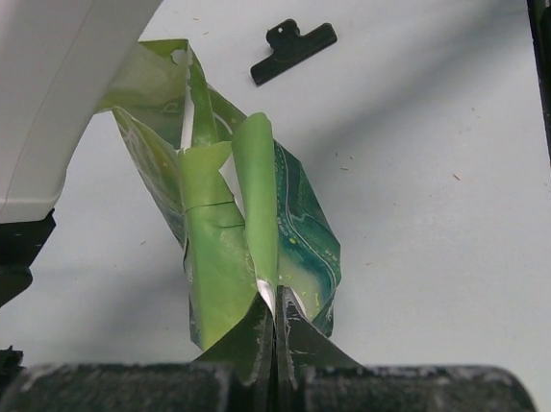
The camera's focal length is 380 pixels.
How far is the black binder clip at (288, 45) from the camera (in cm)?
41.5
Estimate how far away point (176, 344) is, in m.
0.420
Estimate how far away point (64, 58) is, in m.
0.136
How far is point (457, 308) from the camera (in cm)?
33.9
